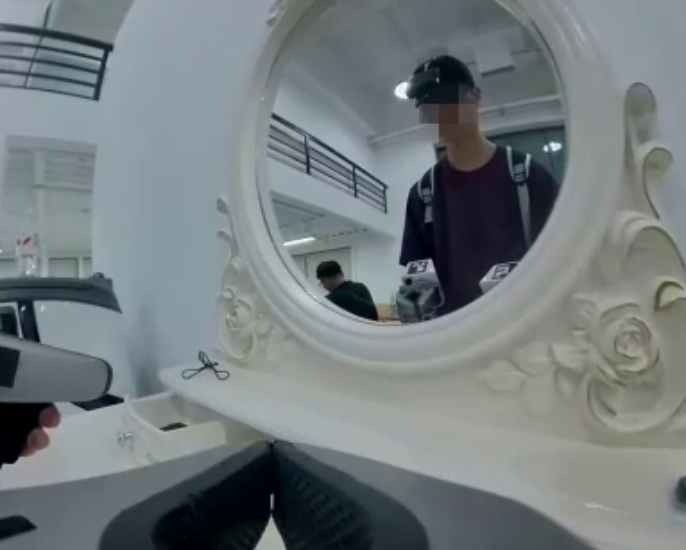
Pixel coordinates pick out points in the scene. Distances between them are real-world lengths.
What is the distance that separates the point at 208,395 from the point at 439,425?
305 mm

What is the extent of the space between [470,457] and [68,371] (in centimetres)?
30.8

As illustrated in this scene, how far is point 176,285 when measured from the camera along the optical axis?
2.225 ft

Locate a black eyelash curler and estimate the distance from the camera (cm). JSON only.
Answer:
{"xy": [206, 366], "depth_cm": 41.8}

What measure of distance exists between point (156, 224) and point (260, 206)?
539 millimetres

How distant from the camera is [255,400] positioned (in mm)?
324

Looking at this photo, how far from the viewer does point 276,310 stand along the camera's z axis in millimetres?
393

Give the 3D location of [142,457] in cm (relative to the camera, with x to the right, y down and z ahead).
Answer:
(-23.9, 22.7, 22.8)

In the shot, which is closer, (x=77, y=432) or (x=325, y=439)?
(x=325, y=439)

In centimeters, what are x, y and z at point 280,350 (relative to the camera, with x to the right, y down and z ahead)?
(-9.6, 11.9, 40.9)

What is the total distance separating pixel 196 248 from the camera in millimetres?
608

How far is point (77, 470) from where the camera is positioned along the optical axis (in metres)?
0.19

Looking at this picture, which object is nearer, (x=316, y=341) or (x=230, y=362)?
(x=316, y=341)

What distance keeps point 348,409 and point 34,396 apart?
1.054 ft

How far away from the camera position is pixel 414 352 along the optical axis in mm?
287

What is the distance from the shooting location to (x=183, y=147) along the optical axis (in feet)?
2.10

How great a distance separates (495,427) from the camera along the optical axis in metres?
0.25

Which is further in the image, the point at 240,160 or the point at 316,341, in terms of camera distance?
the point at 240,160
